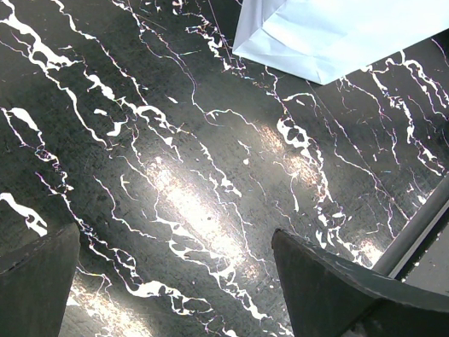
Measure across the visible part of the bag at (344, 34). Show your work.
Actual size ≈ 15.9 cm
Edge pixels: (236, 34), (432, 34)
Apparent size = 432 - 236 = 196 px
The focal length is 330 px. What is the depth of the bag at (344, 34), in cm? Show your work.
Distance from the camera = focal length × actual size / apparent size = 330 × 15.9 / 196 = 26.8 cm
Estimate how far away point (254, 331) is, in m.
0.343
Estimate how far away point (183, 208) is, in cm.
32.2
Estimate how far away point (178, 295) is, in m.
0.321
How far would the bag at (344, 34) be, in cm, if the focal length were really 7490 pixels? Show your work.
Distance from the camera = focal length × actual size / apparent size = 7490 × 15.9 / 196 = 607.6 cm
